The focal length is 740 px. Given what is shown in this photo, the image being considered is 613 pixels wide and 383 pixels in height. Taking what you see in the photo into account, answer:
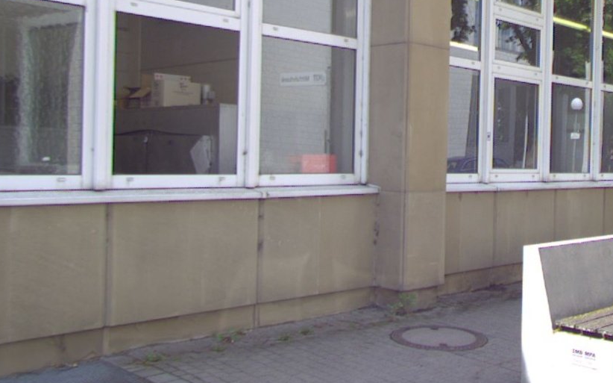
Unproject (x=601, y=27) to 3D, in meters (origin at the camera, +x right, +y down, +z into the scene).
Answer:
(4.61, -2.47, 10.96)

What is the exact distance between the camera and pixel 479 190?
24.5 feet

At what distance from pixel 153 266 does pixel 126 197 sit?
493mm

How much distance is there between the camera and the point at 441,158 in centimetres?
653

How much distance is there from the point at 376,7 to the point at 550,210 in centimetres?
337

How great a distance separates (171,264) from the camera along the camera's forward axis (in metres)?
5.36

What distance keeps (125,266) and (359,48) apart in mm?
2712

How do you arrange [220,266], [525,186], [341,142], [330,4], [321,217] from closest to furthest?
[220,266]
[321,217]
[341,142]
[330,4]
[525,186]

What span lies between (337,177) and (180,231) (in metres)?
1.64

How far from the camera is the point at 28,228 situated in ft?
15.7

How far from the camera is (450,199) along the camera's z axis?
717cm

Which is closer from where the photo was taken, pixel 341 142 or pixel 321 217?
pixel 321 217

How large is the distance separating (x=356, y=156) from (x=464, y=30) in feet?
31.5

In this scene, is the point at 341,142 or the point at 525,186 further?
the point at 525,186

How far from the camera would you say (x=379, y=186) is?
21.4ft

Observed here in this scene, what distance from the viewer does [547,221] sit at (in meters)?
8.27

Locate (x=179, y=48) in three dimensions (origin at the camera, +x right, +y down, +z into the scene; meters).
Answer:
(-1.56, -1.73, 9.57)

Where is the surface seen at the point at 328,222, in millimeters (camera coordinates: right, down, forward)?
(195, 250, 6248)

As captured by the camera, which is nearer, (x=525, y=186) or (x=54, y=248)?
(x=54, y=248)

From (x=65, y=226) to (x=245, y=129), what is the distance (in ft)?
5.11

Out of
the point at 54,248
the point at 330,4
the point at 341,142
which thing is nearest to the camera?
the point at 54,248

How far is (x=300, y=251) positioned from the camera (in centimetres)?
607

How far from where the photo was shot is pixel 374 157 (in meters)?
6.58
